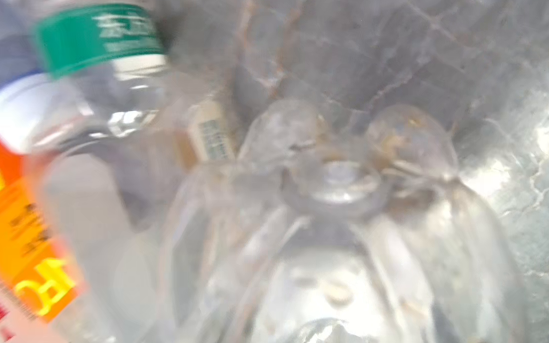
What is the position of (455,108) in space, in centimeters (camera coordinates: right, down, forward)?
(6.8, -2.2, 11.5)

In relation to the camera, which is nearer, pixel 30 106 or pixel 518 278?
pixel 518 278

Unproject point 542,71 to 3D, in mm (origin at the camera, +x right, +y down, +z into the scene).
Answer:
(91, -31, 98)

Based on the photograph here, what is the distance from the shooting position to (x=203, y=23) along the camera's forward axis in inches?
5.82

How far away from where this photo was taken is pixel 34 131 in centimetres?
15.8

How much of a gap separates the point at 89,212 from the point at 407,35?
0.131 metres

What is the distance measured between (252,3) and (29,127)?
103mm

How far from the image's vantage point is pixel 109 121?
0.132 m

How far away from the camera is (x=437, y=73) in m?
0.113

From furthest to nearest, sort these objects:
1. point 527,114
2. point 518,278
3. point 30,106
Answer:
point 30,106 → point 518,278 → point 527,114

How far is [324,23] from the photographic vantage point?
12.4 cm

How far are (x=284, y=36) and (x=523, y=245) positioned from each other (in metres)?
0.125

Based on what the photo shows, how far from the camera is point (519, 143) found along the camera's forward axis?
0.361ft

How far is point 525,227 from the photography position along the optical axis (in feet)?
0.397

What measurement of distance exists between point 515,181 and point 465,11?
0.208 ft

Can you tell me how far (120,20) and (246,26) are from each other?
0.045 meters

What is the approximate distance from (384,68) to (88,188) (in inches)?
4.58

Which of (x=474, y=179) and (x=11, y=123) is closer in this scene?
(x=474, y=179)

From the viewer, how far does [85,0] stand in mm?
127

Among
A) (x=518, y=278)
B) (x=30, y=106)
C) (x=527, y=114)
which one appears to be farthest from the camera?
(x=30, y=106)

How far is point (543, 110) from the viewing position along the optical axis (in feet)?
0.335

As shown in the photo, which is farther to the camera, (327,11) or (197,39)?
(197,39)

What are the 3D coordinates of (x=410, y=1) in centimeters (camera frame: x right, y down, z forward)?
(4.8, -5.7, 10.8)
